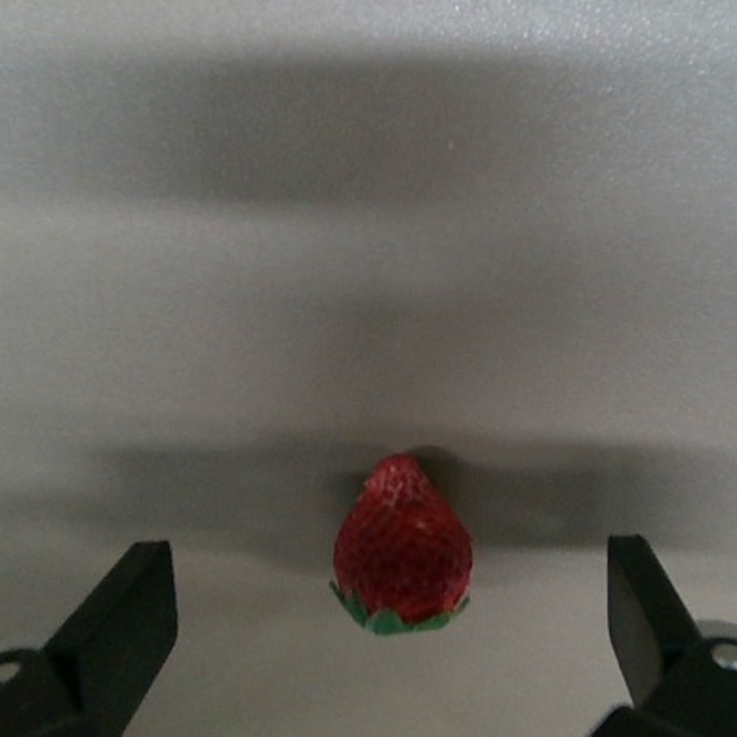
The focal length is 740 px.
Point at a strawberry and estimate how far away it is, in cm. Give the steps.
Position in the image: (404, 560)
Edges: (357, 502), (447, 623)
Apparent span = sqrt((447 - 357)^2 + (623 - 502)^2) = 151 px
Real span: about 3.2 cm
Distance = focal length * real span / apparent span = 740 * 3.2 / 151 = 15.7 cm
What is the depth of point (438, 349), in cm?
16.9
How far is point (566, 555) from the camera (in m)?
0.182
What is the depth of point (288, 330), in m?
0.169
